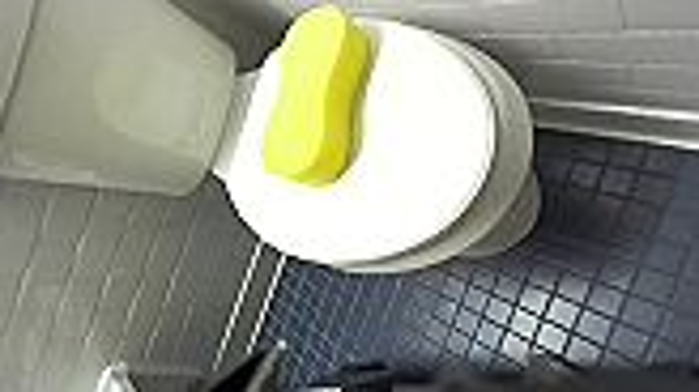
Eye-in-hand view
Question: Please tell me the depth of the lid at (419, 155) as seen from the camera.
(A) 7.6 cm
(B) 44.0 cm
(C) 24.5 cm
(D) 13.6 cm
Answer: B

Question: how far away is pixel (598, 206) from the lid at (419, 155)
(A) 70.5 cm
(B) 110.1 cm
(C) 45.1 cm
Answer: C

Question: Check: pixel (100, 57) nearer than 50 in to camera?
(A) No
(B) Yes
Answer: B

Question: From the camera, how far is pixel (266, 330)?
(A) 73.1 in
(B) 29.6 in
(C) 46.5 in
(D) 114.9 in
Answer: C

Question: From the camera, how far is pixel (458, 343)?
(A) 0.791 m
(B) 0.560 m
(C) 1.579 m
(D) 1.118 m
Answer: A

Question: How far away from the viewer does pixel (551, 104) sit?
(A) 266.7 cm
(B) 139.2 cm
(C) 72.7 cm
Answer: C

